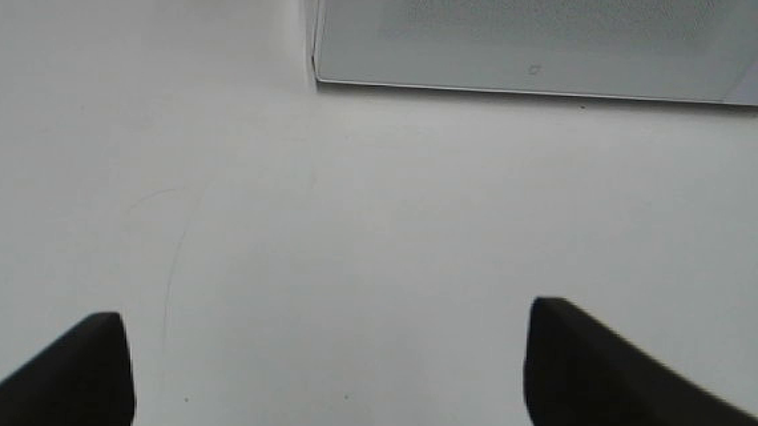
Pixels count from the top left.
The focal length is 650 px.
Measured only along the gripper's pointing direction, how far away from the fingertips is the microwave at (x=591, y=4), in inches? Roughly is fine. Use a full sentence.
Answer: Along where the gripper points, the separation between its tips and the microwave at (x=591, y=4) is 15 inches.
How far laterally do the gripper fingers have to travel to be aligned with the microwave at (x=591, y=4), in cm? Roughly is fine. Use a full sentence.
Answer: Compared with the fingertips, the microwave at (x=591, y=4) sits off to the side by 19 centimeters to the right.
